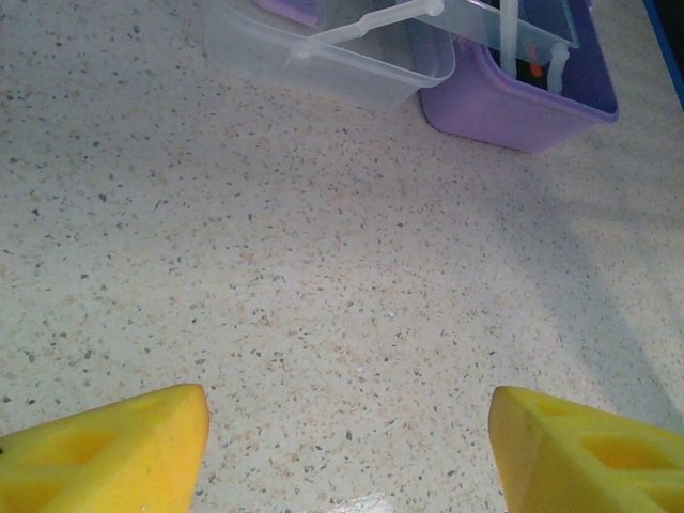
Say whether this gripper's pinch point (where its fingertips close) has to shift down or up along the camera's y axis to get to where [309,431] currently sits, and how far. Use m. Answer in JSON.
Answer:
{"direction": "down", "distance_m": 0.056}

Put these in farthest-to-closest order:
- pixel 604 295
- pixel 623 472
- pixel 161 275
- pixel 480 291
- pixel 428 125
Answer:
pixel 604 295, pixel 428 125, pixel 480 291, pixel 161 275, pixel 623 472

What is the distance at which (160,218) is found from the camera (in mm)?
210

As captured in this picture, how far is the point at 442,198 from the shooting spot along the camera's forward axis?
0.31 meters

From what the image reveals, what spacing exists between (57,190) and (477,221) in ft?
0.88

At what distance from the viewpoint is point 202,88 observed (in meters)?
0.24

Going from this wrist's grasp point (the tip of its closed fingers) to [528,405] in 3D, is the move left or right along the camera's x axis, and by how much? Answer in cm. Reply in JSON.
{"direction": "right", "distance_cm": 3.4}

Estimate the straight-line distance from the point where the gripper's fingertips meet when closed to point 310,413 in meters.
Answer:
0.13

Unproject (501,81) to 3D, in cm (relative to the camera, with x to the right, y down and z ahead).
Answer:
(10.2, -11.1, 26.4)

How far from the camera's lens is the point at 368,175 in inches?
11.10

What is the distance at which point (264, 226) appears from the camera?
23.6 cm

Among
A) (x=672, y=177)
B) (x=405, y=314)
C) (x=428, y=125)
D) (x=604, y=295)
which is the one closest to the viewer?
(x=405, y=314)

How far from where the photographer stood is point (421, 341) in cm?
26.3

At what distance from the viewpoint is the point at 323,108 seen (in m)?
0.28

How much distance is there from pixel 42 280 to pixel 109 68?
0.385 ft

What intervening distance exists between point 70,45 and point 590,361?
16.29 inches

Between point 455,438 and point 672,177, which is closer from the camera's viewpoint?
point 455,438

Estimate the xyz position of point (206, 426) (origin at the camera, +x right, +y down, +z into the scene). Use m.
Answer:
(-0.031, 0.039, 0.094)

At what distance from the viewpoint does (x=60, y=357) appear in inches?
6.85

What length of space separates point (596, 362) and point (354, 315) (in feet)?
0.75

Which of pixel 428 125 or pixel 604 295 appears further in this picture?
pixel 604 295

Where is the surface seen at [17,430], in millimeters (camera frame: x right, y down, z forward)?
(-127, 68, 161)

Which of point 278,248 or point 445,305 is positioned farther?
point 445,305

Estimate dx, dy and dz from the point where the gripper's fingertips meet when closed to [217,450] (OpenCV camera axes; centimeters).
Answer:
(-5.9, 5.6, 9.9)

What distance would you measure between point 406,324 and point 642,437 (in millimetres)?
195

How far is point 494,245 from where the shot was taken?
0.32 metres

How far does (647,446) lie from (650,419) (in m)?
0.37
